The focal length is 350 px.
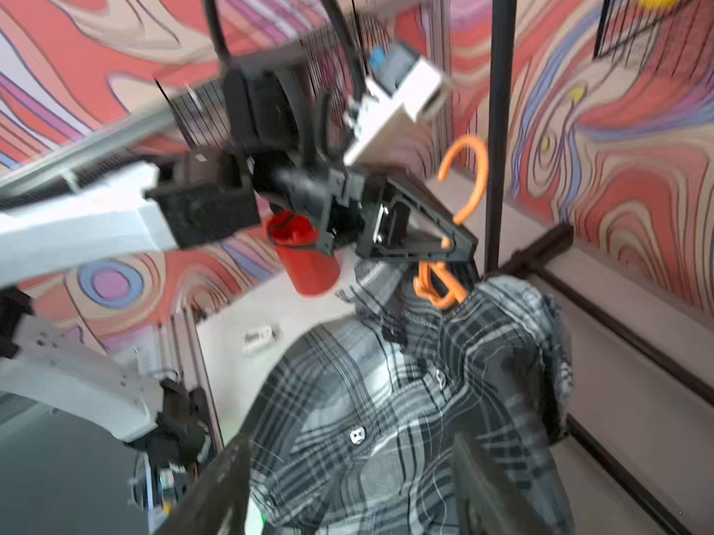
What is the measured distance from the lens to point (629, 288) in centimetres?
57.7

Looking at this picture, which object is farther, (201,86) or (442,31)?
(442,31)

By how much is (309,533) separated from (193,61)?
61.7cm

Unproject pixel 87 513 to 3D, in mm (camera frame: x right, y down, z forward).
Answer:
(-424, 361, 552)

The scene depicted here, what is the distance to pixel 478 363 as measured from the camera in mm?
192

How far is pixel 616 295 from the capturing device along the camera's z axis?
1.884 feet

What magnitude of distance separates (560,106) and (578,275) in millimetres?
280

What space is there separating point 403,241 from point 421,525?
0.22 metres

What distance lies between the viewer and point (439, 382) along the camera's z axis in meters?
0.25

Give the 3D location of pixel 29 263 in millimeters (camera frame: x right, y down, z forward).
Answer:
(-264, -3, 276)

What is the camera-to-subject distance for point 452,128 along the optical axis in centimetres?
86.4

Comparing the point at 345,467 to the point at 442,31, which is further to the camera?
the point at 442,31

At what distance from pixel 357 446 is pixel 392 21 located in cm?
69.7

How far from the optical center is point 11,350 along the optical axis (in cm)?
31.7

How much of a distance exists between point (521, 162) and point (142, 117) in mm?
721

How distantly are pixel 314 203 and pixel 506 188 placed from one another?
66.3 centimetres

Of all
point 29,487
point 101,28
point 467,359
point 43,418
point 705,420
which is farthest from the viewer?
point 43,418

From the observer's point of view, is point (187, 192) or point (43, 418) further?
point (43, 418)

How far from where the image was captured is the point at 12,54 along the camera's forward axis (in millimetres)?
445

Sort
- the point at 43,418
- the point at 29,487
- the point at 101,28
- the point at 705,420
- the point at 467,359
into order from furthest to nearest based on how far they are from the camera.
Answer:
the point at 43,418 → the point at 29,487 → the point at 101,28 → the point at 705,420 → the point at 467,359

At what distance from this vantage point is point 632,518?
405mm

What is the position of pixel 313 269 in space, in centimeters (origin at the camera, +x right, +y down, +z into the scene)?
(-8.5, 0.3, 67.2)

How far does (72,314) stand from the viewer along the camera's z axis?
0.68m
